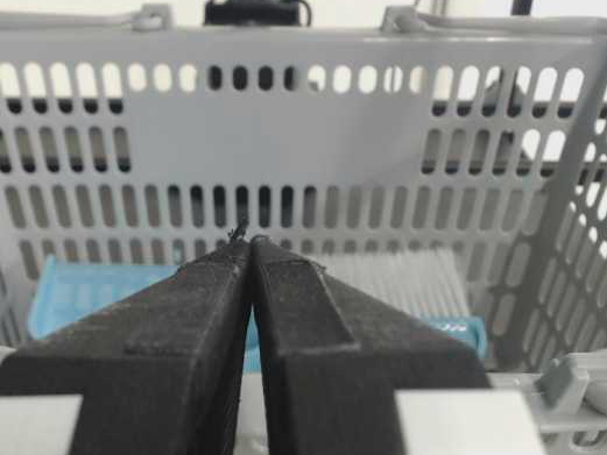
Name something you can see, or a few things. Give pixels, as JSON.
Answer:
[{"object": "shopping basket", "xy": [258, 32]}]

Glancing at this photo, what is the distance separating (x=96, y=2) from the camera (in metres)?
0.957

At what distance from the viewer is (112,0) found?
0.956 metres

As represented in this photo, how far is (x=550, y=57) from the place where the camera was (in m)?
0.392

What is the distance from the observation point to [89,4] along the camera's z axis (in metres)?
0.956
